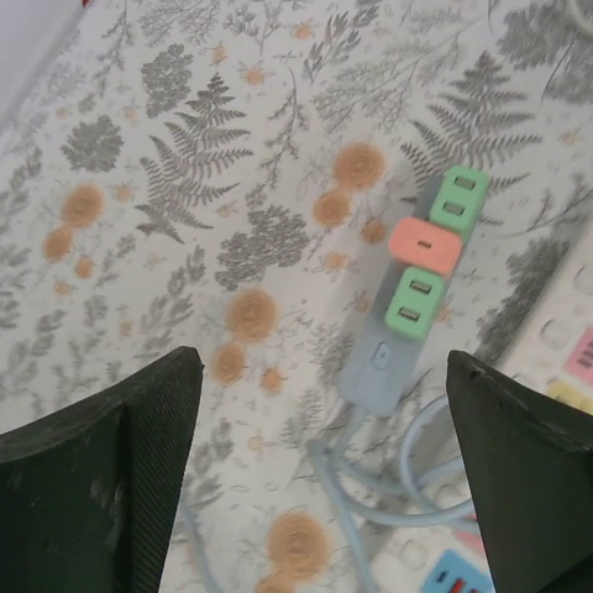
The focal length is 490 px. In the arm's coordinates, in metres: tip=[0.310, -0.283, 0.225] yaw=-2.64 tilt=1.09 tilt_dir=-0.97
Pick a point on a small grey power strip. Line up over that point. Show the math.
Small grey power strip: pixel (374, 371)
Going straight down, the gripper lands at: (379, 382)
Offset right in the image ~ -0.004 m
Offset up in the image ~ 0.008 m
Image right, in the arm's axes = (cos(yaw), sin(yaw)) = (cos(-2.64), sin(-2.64)) = (-0.877, -0.481)
Image up, in the arm's axes = (-sin(yaw), cos(yaw)) = (0.481, -0.877)
Move = offset right * image right + offset up * image up = -0.004 * (-0.877, -0.481) + 0.008 * (0.481, -0.877) = (0.007, -0.005) m
Target = tip + move = (0.310, -0.283) + (0.007, -0.005) = (0.317, -0.288) m
Length of the move = sqrt(0.007**2 + (-0.005)**2) = 0.009 m
Already lined up (within 0.02 m)? 0.009 < 0.02, so yes
